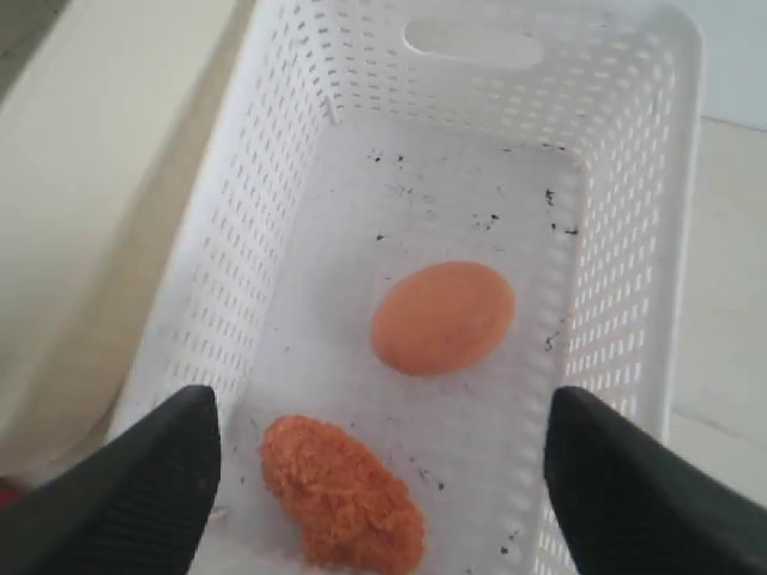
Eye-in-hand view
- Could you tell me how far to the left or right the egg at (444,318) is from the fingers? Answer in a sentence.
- The horizontal offset in the image from the tool tip to the egg at (444,318) is 0.025m right.
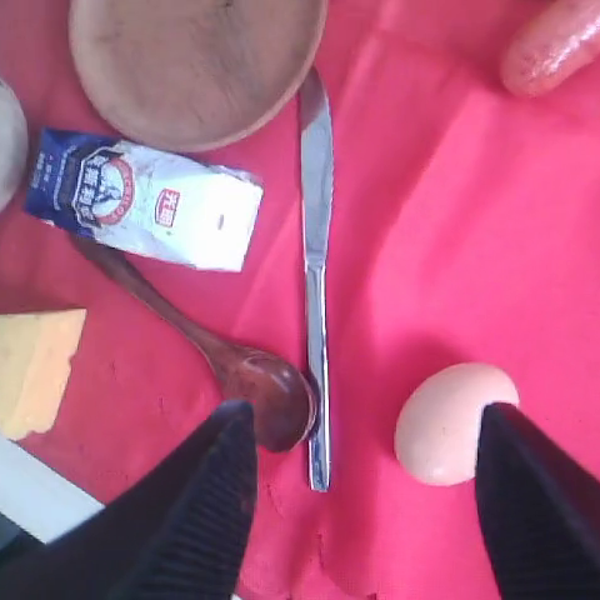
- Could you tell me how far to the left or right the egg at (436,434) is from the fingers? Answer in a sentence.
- The horizontal offset in the image from the tool tip to the egg at (436,434) is 0.028m right.
